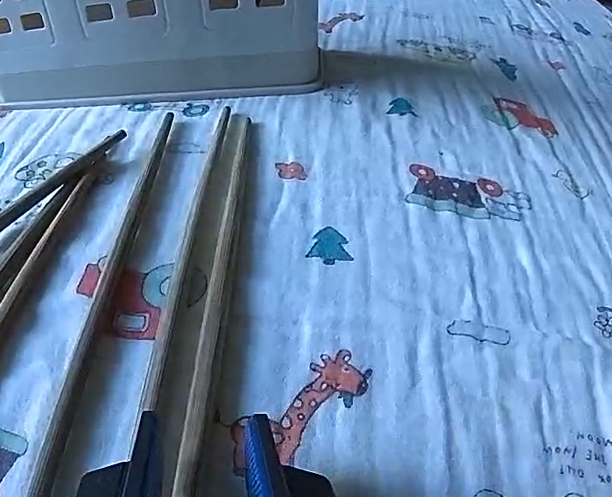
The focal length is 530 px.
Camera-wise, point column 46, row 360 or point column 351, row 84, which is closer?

point column 46, row 360

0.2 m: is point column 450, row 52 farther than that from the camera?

yep

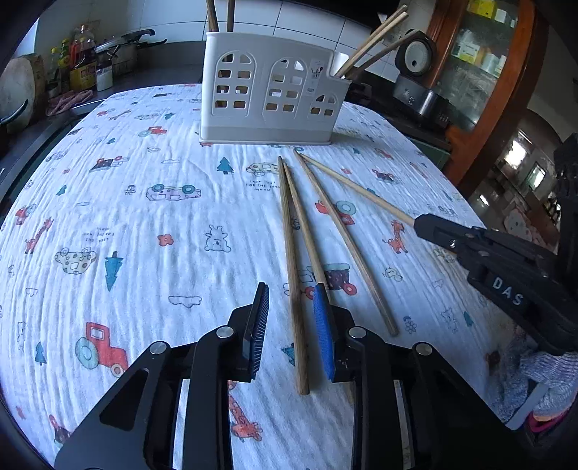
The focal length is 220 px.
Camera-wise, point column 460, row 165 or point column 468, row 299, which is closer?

point column 468, row 299

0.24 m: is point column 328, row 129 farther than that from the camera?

yep

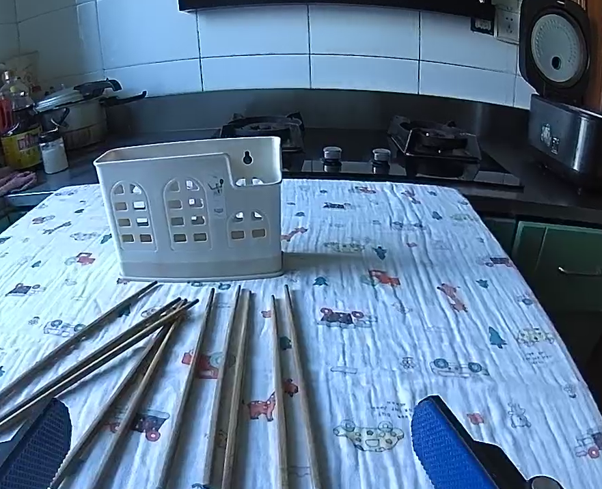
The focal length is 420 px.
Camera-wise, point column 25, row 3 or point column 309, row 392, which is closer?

point column 309, row 392

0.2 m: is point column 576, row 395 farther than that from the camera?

yep

